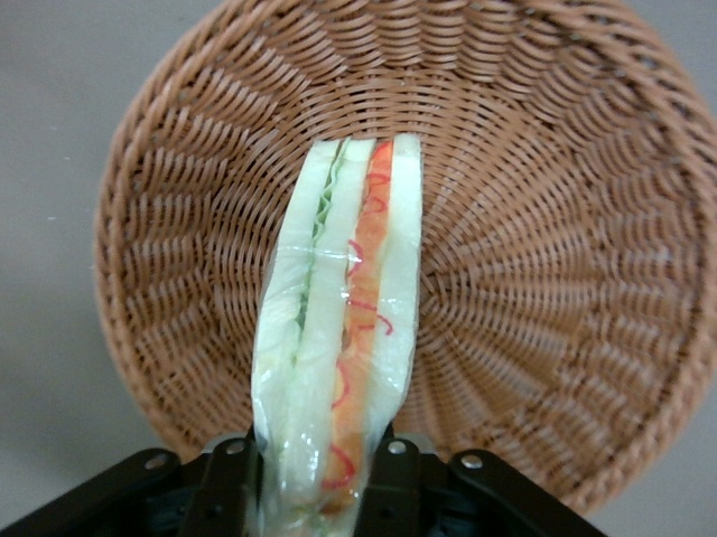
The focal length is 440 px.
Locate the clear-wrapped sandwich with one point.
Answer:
(336, 336)

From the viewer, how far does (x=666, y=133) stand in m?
0.172

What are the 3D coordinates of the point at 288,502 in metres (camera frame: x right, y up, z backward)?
(-0.021, -0.065, -0.123)

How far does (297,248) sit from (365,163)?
0.051m

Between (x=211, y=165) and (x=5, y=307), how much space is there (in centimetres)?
17.9

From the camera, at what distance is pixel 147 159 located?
198mm

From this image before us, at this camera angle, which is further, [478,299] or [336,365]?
[478,299]

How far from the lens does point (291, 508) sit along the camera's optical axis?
12.3 centimetres

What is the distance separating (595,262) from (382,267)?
0.137 meters

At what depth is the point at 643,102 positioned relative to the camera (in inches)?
6.77

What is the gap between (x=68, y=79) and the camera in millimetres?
239

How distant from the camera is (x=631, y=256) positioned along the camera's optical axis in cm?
21.4

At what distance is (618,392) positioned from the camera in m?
0.219

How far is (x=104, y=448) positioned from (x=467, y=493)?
0.960 feet

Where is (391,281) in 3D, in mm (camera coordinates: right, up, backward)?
(11, -2, -155)

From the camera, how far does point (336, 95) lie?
21.9 centimetres

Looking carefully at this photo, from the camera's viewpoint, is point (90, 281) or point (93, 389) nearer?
point (90, 281)

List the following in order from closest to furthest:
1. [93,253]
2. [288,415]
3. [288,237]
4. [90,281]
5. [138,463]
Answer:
[138,463] < [288,415] < [288,237] < [93,253] < [90,281]
